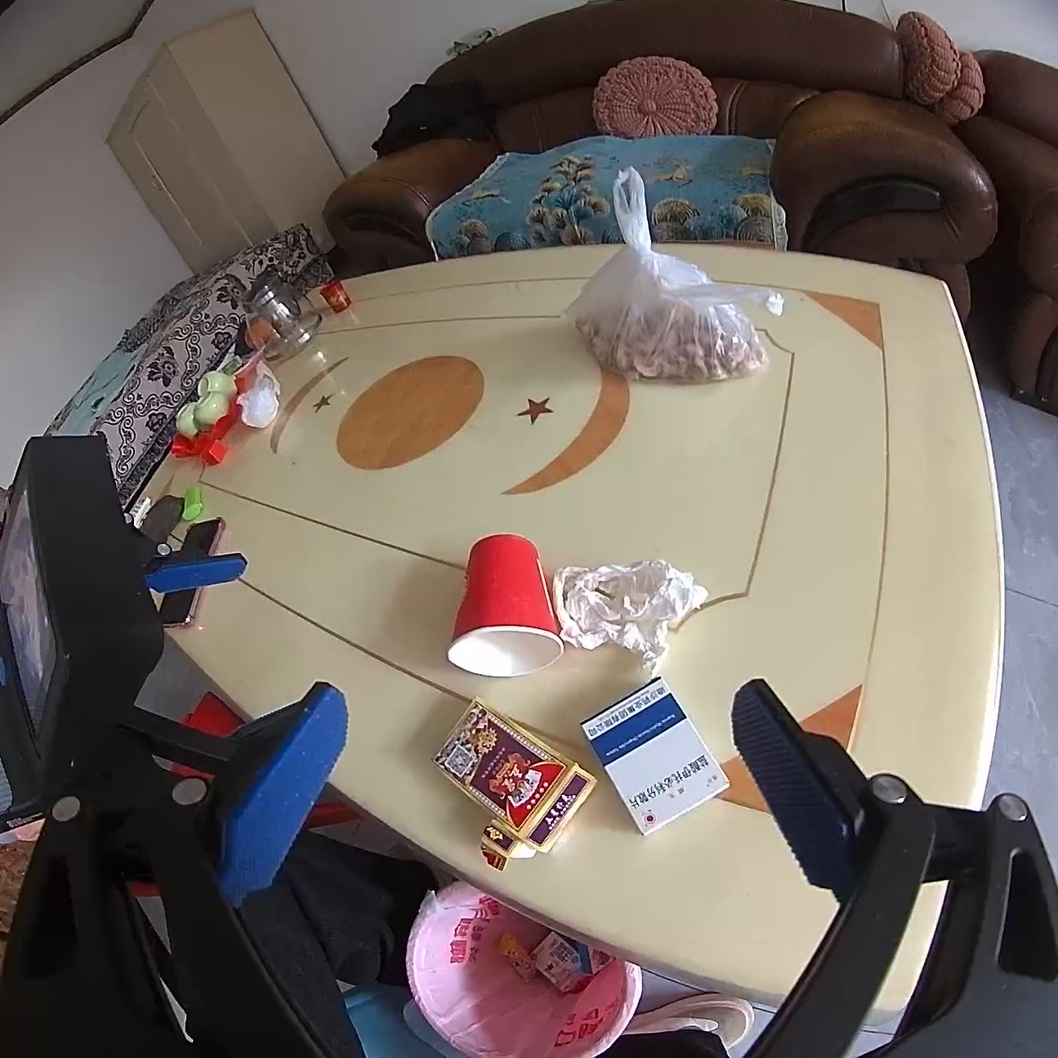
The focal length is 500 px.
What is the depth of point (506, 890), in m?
0.277
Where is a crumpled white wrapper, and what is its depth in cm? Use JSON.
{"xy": [627, 601], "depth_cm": 33.0}
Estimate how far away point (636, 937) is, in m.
0.238
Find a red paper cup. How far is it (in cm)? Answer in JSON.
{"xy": [504, 605], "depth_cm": 32.0}
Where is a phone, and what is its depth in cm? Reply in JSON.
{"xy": [205, 537], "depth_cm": 57.2}
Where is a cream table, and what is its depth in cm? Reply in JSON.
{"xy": [831, 503], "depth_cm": 34.9}
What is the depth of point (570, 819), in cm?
29.3
